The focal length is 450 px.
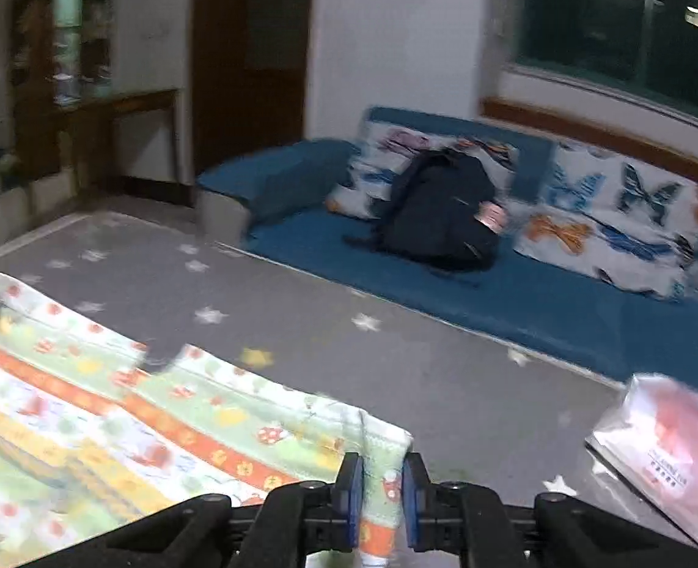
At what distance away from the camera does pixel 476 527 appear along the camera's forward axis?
7.2 centimetres

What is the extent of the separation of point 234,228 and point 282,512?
4.481 ft

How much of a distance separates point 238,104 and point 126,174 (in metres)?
1.063

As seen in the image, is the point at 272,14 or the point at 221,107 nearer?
the point at 272,14

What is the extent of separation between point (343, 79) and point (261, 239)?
1003mm

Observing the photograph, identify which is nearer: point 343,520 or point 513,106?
point 343,520

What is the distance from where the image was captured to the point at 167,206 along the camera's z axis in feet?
9.012

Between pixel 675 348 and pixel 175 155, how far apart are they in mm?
2734

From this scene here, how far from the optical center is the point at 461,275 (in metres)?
1.229

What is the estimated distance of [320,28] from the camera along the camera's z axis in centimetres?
187.9

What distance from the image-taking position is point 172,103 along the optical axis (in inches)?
97.02

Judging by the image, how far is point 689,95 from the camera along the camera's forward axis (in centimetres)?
169.6

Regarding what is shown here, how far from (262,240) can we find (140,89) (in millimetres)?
1949

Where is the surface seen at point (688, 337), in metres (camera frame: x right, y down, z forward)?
(0.977, 0.117, 1.043)

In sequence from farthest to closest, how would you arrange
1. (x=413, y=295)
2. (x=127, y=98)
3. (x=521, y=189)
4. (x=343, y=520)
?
(x=127, y=98), (x=521, y=189), (x=413, y=295), (x=343, y=520)

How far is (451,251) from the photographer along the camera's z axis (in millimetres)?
1204

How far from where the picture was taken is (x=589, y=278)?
1.316m

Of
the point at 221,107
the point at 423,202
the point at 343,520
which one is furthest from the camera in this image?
the point at 221,107

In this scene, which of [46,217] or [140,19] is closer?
[140,19]

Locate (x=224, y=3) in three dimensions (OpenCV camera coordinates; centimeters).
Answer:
(-74.8, -167.7, 224.7)

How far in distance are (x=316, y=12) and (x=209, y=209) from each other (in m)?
1.157

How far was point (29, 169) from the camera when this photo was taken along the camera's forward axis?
320.4cm

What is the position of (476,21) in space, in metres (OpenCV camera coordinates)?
(0.479, -1.075, 1.564)
